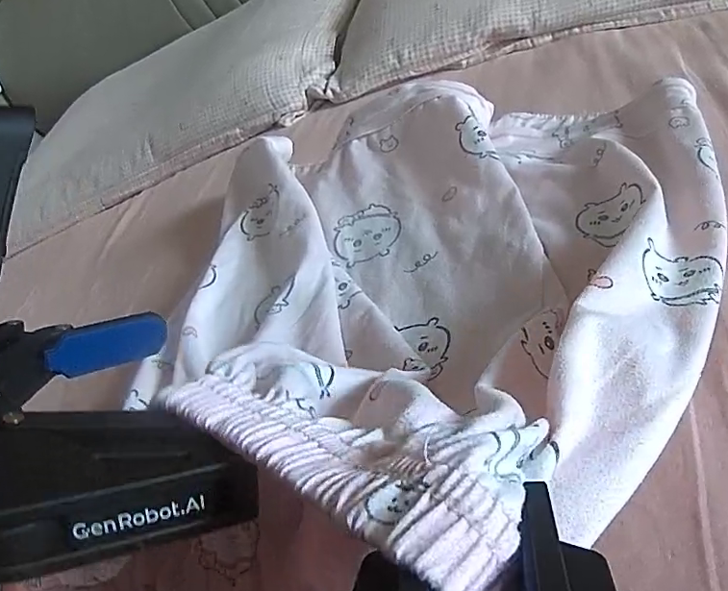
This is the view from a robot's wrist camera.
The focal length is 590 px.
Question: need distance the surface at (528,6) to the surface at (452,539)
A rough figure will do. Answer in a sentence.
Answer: Measured point to point, the surface at (528,6) and the surface at (452,539) are 0.52 meters apart.

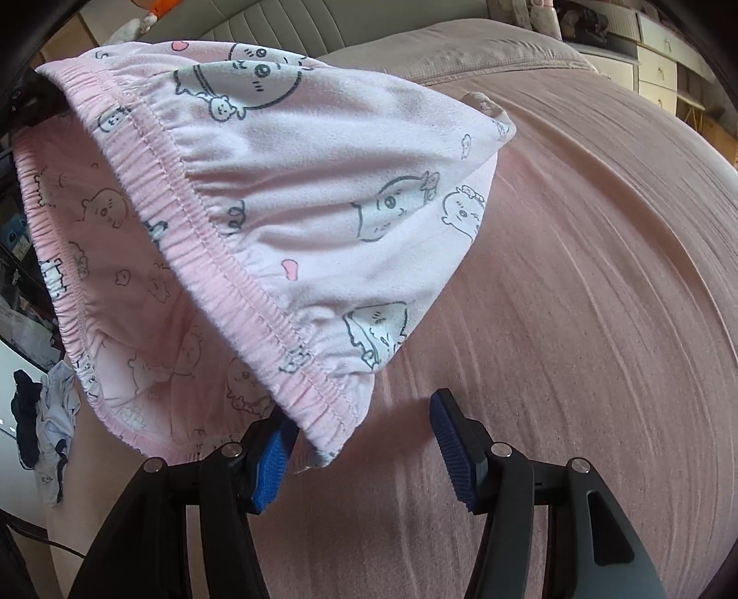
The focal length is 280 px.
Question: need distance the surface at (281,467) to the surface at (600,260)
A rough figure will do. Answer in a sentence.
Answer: Measured point to point, the surface at (281,467) and the surface at (600,260) are 0.18 meters apart.

